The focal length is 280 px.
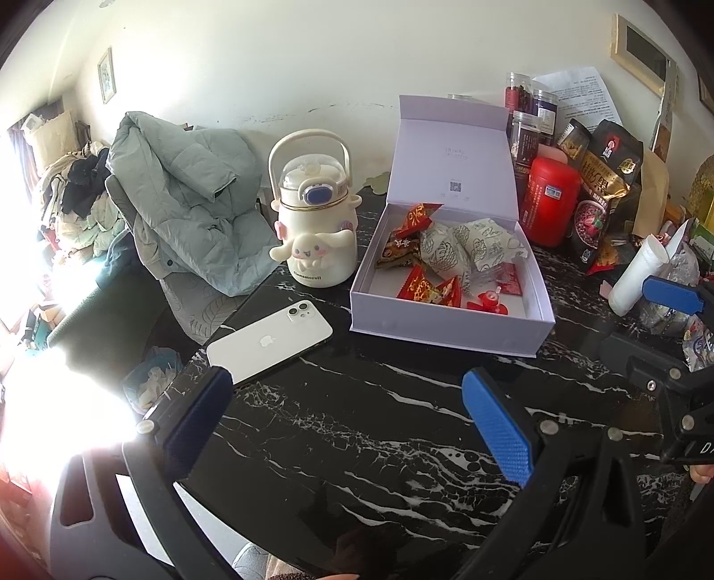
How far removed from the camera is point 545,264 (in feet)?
1.262

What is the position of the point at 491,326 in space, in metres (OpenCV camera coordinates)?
(0.145, 0.041, 0.250)

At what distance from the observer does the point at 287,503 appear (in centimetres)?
17.4

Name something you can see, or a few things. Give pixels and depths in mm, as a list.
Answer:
- white phone [272, 339]: 302 mm
- pale lilac box [446, 332]: 275 mm
- grey-green jacket [192, 200]: 701 mm
- cream cartoon bottle [315, 223]: 295 mm
- black marble table [357, 446]: 214 mm

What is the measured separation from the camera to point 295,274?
0.355 m

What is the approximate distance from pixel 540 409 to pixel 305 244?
31.4cm

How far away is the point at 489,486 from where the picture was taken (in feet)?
0.548

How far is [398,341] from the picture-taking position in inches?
11.81

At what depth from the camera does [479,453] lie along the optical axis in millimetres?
193

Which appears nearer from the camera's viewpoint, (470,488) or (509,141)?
(470,488)

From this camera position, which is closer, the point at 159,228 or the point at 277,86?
the point at 159,228

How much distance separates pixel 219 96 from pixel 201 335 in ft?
2.801

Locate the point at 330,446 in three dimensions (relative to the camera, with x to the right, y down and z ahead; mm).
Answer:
(-16, 144, 215)

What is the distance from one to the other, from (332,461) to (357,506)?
4.8 cm

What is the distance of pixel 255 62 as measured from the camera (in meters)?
0.627

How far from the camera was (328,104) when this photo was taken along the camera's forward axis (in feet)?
2.159

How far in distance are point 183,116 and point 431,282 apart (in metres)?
1.243

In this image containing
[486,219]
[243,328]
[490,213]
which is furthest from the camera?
[490,213]
